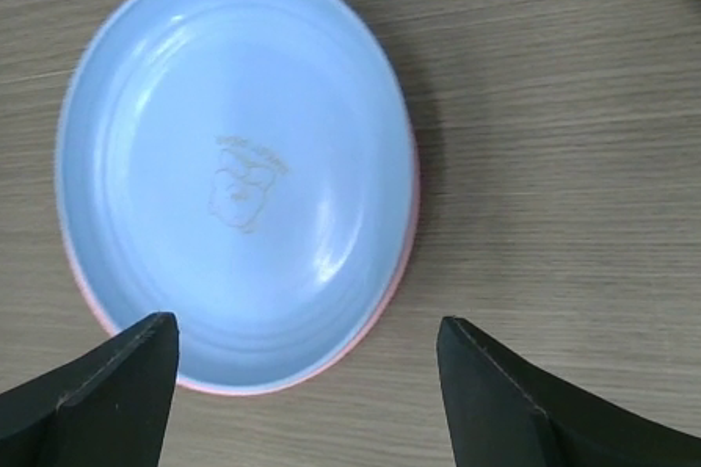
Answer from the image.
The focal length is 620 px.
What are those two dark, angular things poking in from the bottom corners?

gripper fingers

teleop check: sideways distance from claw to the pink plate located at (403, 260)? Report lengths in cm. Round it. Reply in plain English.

Around 4 centimeters right.

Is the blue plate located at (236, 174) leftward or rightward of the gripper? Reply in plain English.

Pretty sure it's left.

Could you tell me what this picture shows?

A blue plate with a faint cartoon animal printed in its middle is stacked on a pink one on a grey-brown wood-grain surface, with two dark gripper fingers reaching in from below.

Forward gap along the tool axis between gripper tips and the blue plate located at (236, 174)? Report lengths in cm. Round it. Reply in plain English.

That'd be 14 centimeters.

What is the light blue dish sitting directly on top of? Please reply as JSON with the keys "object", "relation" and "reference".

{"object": "light blue dish", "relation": "on", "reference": "pink dish"}

